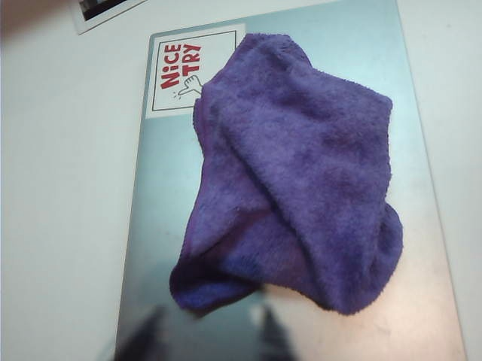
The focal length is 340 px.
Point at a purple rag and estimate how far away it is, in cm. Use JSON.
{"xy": [291, 213], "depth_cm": 19.2}
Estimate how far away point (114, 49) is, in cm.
37.9
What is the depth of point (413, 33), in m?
0.309
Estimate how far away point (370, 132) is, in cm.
22.4
